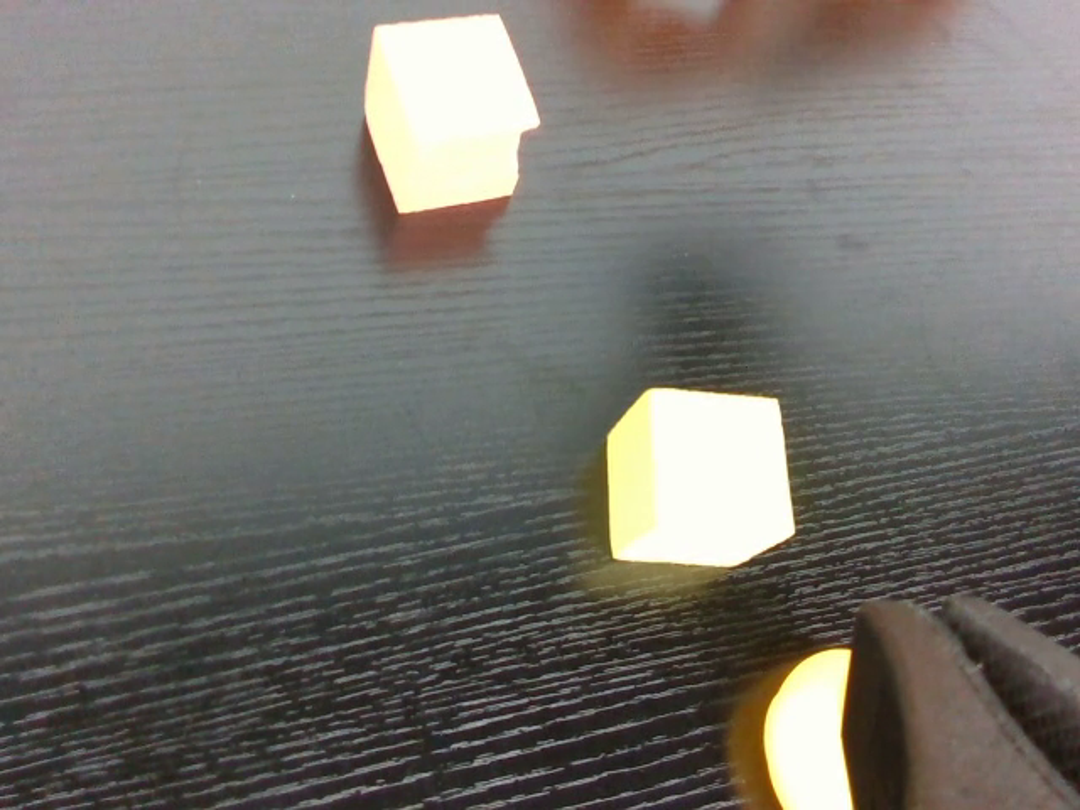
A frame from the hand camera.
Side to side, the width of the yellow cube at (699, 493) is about 1.9 inches.
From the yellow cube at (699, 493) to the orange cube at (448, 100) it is 5.0 inches.
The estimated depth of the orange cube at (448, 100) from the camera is 11.1 inches.
